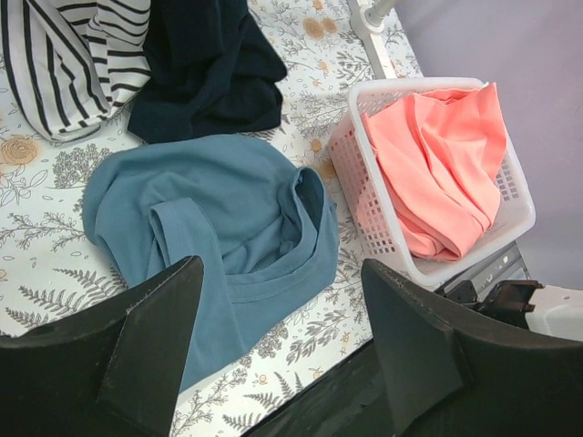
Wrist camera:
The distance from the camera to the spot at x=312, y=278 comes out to 0.425 meters.
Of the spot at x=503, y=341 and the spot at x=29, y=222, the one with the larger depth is the spot at x=29, y=222.
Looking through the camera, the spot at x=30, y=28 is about 0.359 meters away.
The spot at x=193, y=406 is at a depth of 0.357 meters.
